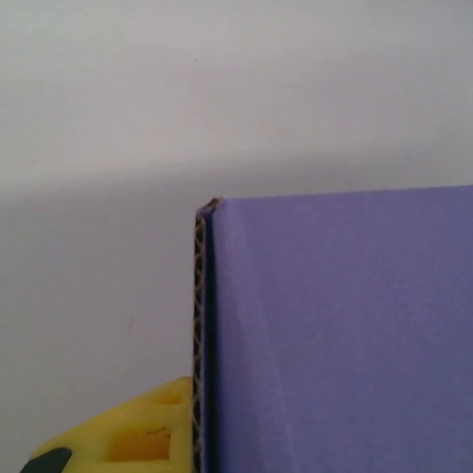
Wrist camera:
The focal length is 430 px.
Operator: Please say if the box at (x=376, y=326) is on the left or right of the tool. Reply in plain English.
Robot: The box at (x=376, y=326) is positioned to the gripper's right.
